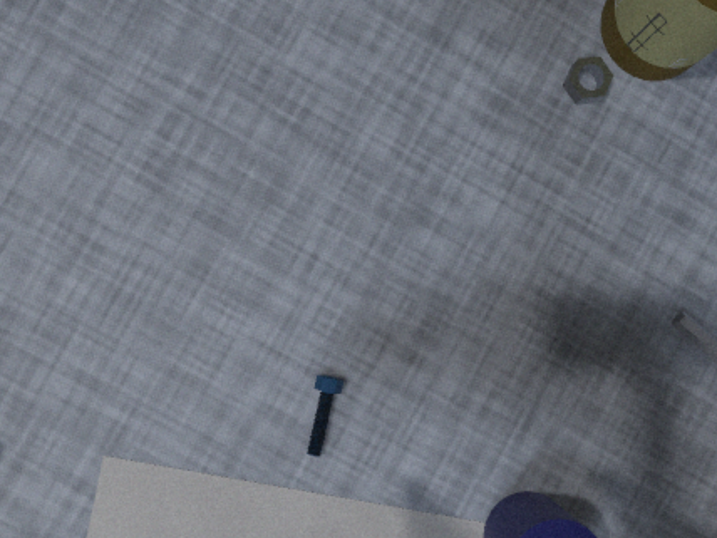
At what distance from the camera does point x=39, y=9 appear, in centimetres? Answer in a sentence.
The camera is separated from point x=39, y=9 by 28.4 centimetres.

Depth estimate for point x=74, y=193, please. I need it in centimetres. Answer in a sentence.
Seen from the camera, point x=74, y=193 lies at a depth of 27.8 centimetres.

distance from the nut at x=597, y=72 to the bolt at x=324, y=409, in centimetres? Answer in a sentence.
The Euclidean distance from the nut at x=597, y=72 to the bolt at x=324, y=409 measures 17.5 centimetres.

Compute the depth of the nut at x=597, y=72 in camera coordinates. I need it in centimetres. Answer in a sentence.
The range from the camera to the nut at x=597, y=72 is 28.5 centimetres.

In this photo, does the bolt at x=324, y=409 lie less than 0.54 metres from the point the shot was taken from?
yes

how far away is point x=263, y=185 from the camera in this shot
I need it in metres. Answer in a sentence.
From where the picture was taken, point x=263, y=185 is about 0.281 metres away.

